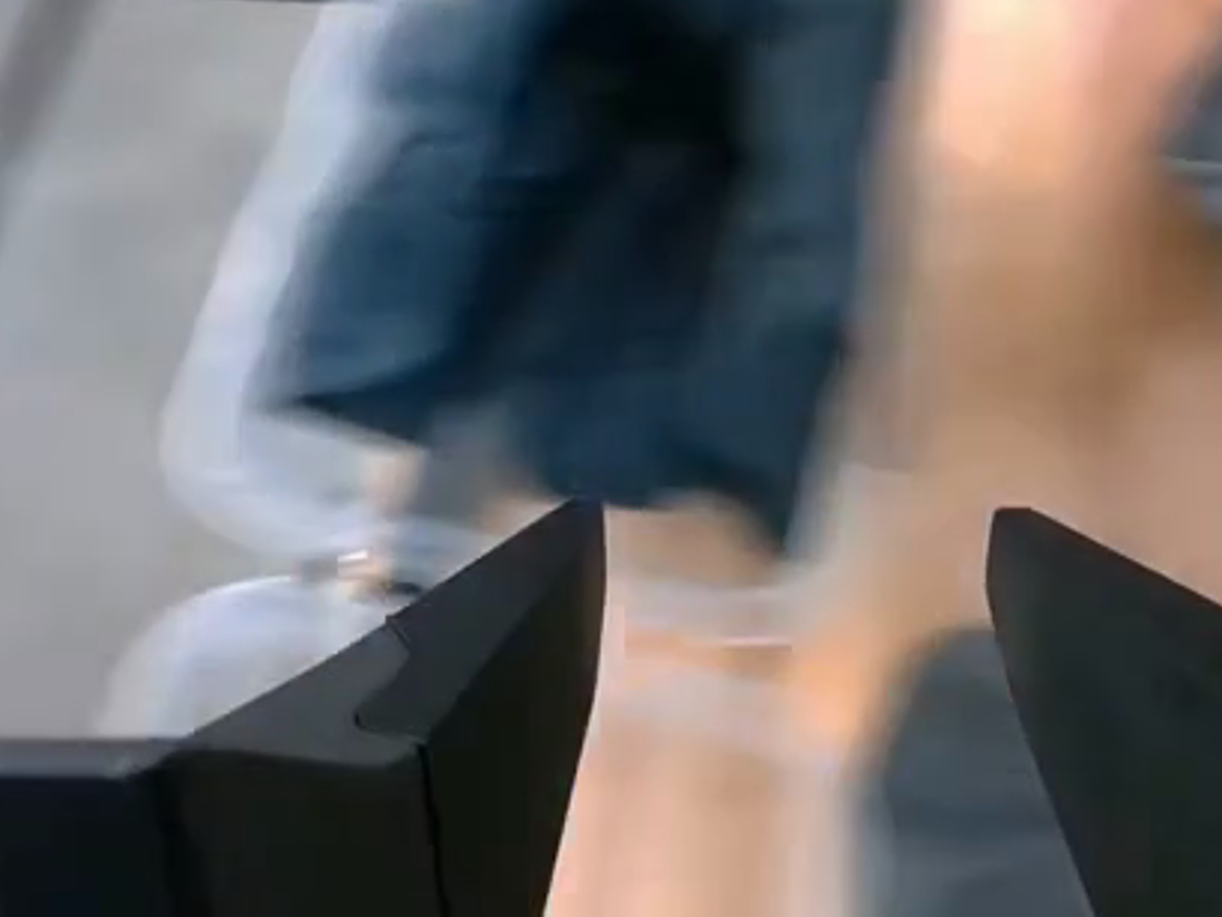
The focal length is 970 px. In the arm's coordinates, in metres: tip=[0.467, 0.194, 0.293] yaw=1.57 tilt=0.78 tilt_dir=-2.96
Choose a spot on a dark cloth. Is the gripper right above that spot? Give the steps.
Dark cloth: at (584, 249)
Where the gripper would land: (891, 733)
Gap right in the picture ≈ -0.071 m
Gap up in the picture ≈ 0.118 m
Picture right, in the arm's axes = (cos(yaw), sin(yaw)) = (cos(1.57), sin(1.57)) = (0.001, 1.000)
Picture up, in the arm's axes = (-sin(yaw), cos(yaw)) = (-1.000, 0.001)
Move = gap right * picture right + gap up * picture up = -0.071 * (0.001, 1.000) + 0.118 * (-1.000, 0.001) = (-0.118, -0.071) m
New position = tip + move = (0.467, 0.194) + (-0.118, -0.071) = (0.349, 0.123) m
Distance to move = sqrt((-0.118)^2 + (-0.071)^2) = 0.138 m
Lined up (within 0.02 m)? 0.138 >= 0.02, so no
